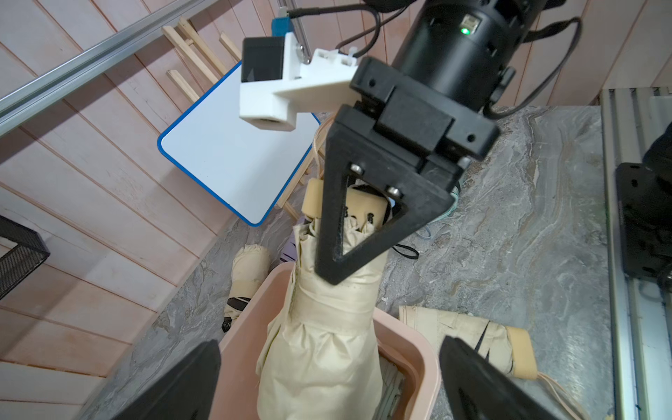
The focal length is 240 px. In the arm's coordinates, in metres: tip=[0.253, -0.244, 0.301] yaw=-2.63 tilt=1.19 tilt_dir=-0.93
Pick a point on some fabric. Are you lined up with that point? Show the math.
Fabric: at (318, 365)
Where the gripper would land if lowered straight down: (360, 371)
Gap right in the picture ≈ -0.020 m
Gap up in the picture ≈ 0.001 m
Picture right, in the arm's axes = (cos(yaw), sin(yaw)) = (cos(-2.63), sin(-2.63)) = (-0.872, -0.490)
Picture up, in the arm's axes = (-sin(yaw), cos(yaw)) = (0.490, -0.872)
Move = gap right · picture right + gap up · picture up = -0.020 · (-0.872, -0.490) + 0.001 · (0.490, -0.872) = (0.018, 0.009) m
Target = tip + move = (0.253, -0.244) + (0.018, 0.009) = (0.271, -0.235) m
Length of the move = √(0.018² + 0.009²) = 0.02012 m
Lined up (within 0.02 m)? 0.02012 ≥ 0.02, so no
